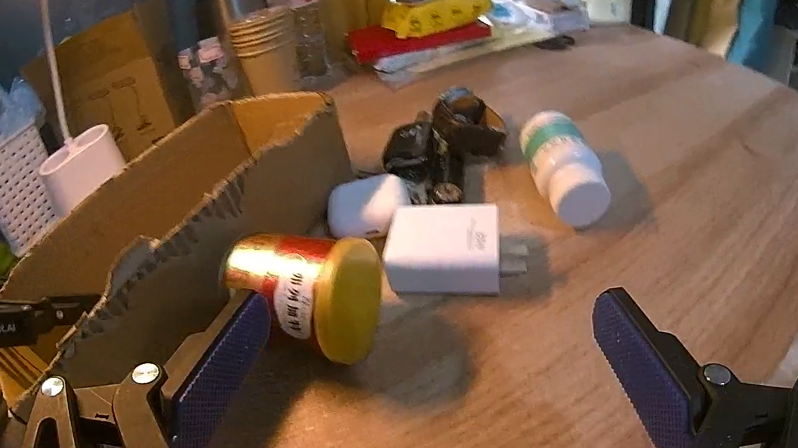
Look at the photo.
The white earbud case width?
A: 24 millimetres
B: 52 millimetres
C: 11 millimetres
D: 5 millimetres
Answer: B
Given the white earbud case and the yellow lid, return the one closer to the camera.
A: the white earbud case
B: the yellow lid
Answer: B
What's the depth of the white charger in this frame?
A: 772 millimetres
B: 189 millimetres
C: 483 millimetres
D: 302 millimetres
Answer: B
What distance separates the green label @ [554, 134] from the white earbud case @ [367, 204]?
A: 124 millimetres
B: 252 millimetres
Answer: A
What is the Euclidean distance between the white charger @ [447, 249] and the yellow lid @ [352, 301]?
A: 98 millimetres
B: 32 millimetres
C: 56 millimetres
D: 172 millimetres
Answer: C
